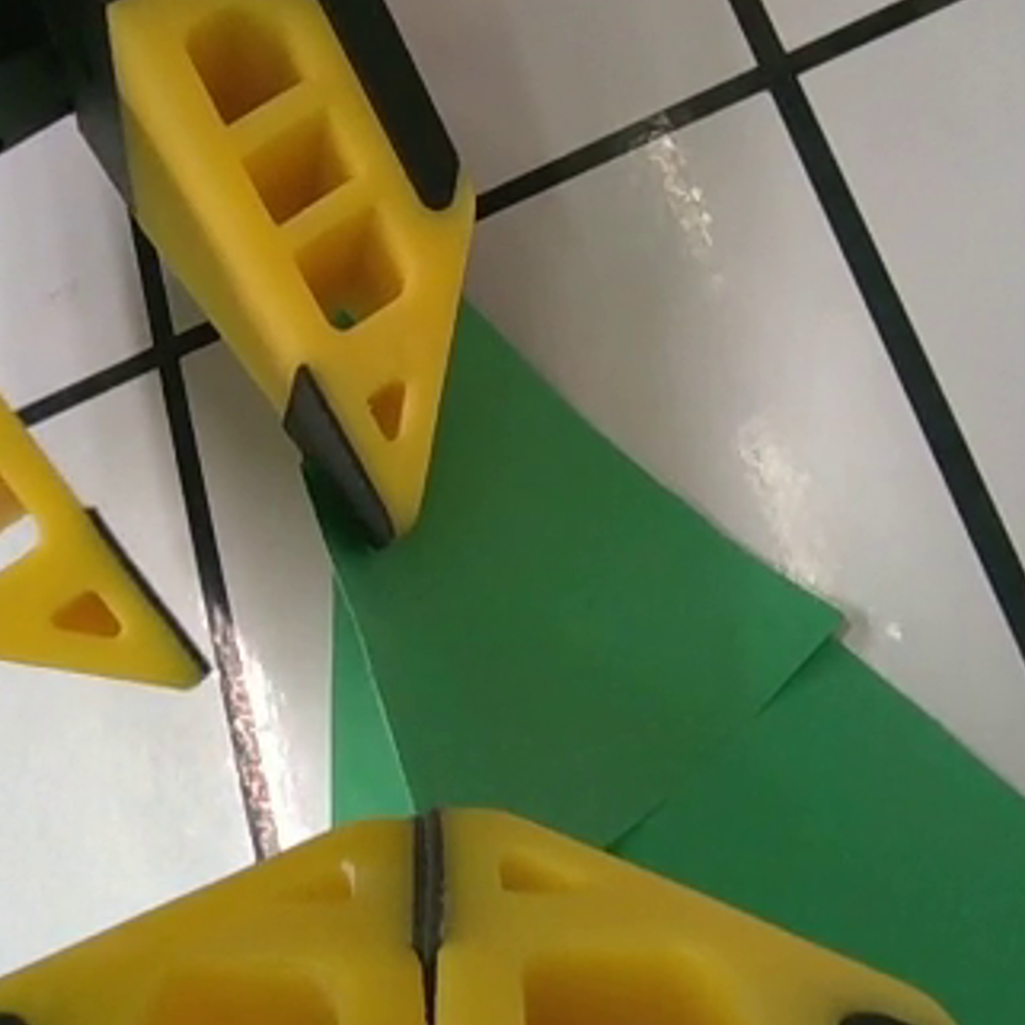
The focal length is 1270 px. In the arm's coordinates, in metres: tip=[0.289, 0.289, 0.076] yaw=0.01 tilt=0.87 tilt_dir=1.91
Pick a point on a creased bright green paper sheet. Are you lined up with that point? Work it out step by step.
Creased bright green paper sheet: pixel (502, 659)
Where the gripper would land, going straight down: (630, 881)
Offset right in the picture: about -0.011 m
Offset up in the picture: about 0.026 m
Picture right, in the arm's axes = (cos(yaw), sin(yaw)) = (cos(0.01), sin(0.01)) = (1.000, 0.010)
Picture up, in the arm's axes = (-sin(yaw), cos(yaw)) = (-0.010, 1.000)
Move = offset right * picture right + offset up * picture up = -0.011 * (1.000, 0.010) + 0.026 * (-0.010, 1.000) = (-0.011, 0.026) m
Goal = tip + move = (0.289, 0.289) + (-0.011, 0.026) = (0.278, 0.315) m
Length of the move = sqrt((-0.011)^2 + 0.026^2) = 0.028 m
Lined up (within 0.02 m)? 0.028 >= 0.02, so no
